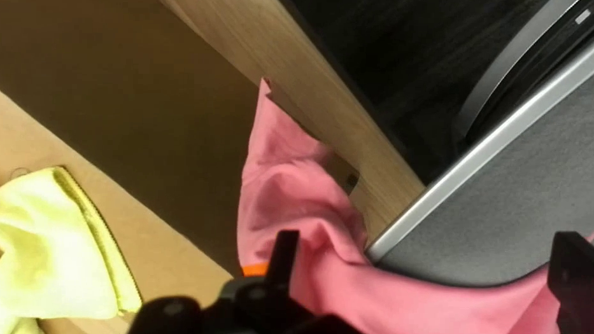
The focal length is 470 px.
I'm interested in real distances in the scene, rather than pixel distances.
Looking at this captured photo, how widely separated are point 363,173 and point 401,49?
0.744 metres

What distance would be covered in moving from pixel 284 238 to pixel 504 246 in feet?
0.354

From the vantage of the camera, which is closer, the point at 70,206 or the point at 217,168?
the point at 70,206

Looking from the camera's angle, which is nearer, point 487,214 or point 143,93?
point 487,214

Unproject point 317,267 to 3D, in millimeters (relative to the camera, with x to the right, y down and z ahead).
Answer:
(11, 51, 236)

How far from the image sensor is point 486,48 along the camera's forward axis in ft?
3.880

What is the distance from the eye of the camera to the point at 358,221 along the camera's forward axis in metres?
0.249

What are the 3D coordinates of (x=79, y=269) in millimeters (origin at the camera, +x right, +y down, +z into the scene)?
(-201, 96, 453)

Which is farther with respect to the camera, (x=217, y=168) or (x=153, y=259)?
(x=217, y=168)

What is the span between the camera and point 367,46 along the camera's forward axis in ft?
4.263

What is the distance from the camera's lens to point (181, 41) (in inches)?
23.37

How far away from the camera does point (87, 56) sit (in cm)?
47.8

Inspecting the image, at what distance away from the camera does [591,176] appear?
6.37 inches

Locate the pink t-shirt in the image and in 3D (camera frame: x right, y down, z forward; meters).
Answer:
(426, 314), at (0.062, 0.071, 0.218)

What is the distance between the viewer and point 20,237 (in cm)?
44.1

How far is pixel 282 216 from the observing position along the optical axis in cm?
25.1

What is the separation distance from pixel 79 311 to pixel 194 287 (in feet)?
0.432

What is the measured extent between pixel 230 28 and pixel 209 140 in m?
0.180
